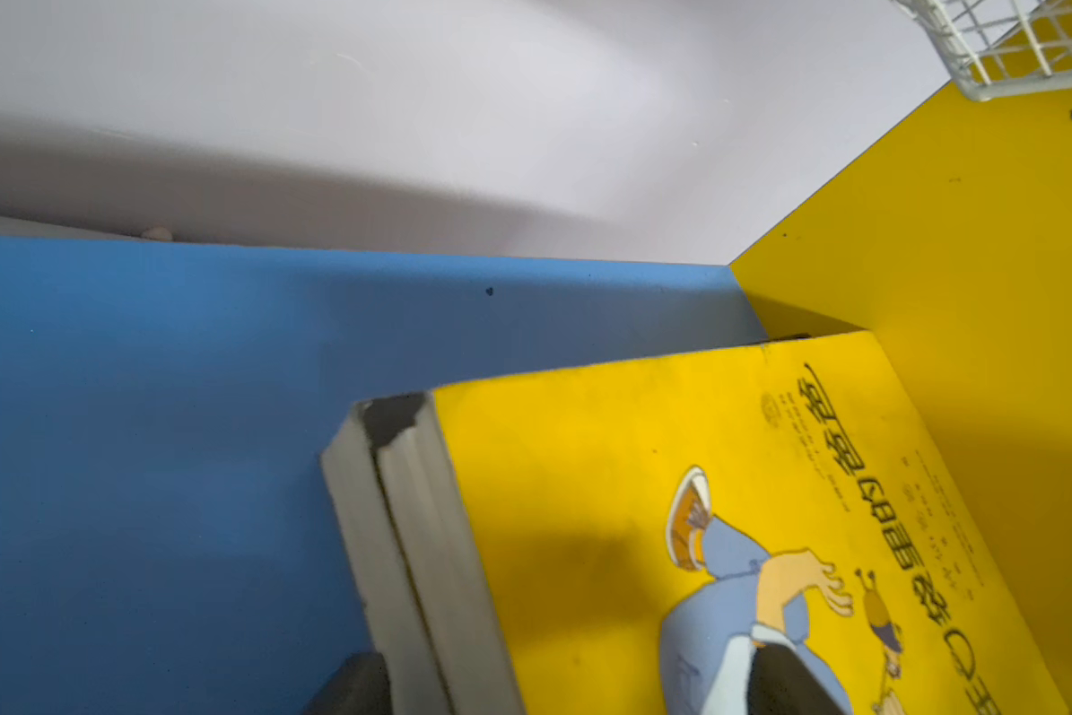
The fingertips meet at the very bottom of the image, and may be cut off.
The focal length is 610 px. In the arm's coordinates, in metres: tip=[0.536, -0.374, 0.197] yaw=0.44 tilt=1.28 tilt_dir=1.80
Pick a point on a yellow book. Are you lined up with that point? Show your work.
Yellow book: pixel (615, 524)
Where the gripper would land if lowered straight down: (553, 693)
Error right in the image ≈ 0.007 m
Error up in the image ≈ 0.024 m
Image right, in the arm's axes = (cos(yaw), sin(yaw)) = (cos(0.44), sin(0.44)) = (0.905, 0.426)
Image up, in the arm's axes = (-sin(yaw), cos(yaw)) = (-0.426, 0.905)
Move = error right * image right + error up * image up = 0.007 * (0.905, 0.426) + 0.024 * (-0.426, 0.905) = (-0.004, 0.025) m
Target = tip + move = (0.536, -0.374) + (-0.004, 0.025) = (0.532, -0.349) m
Length of the move = sqrt((-0.004)^2 + 0.025^2) = 0.025 m
Lined up (within 0.02 m)? 0.025 >= 0.02, so no
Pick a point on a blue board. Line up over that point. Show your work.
Blue board: pixel (23, 610)
Where the gripper would land if lowered straight down: (553, 693)
Error right in the image ≈ -0.071 m
Error up in the image ≈ 0.007 m
Image right, in the arm's axes = (cos(yaw), sin(yaw)) = (cos(0.44), sin(0.44)) = (0.905, 0.426)
Image up, in the arm's axes = (-sin(yaw), cos(yaw)) = (-0.426, 0.905)
Move = error right * image right + error up * image up = -0.071 * (0.905, 0.426) + 0.007 * (-0.426, 0.905) = (-0.067, -0.024) m
Target = tip + move = (0.536, -0.374) + (-0.067, -0.024) = (0.469, -0.398) m
Length of the move = sqrt((-0.067)^2 + (-0.024)^2) = 0.071 m
Lined up already (within 0.02 m)? 0.071 >= 0.02, so no
